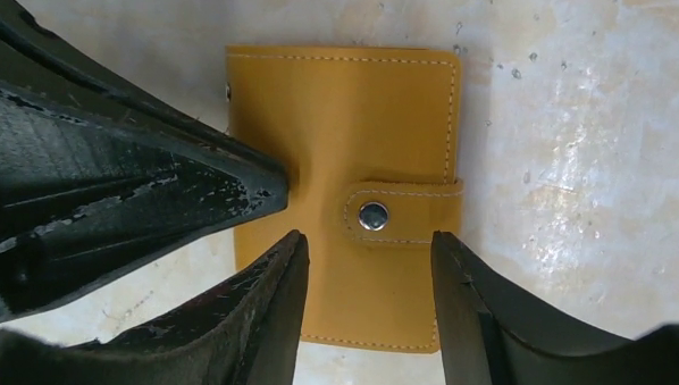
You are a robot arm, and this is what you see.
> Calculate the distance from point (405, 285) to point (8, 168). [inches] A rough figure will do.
about 5in
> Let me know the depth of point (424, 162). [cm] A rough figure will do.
about 15cm
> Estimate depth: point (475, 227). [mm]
about 174mm
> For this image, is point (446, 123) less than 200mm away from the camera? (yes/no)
yes
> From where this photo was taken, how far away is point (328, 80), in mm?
about 155mm
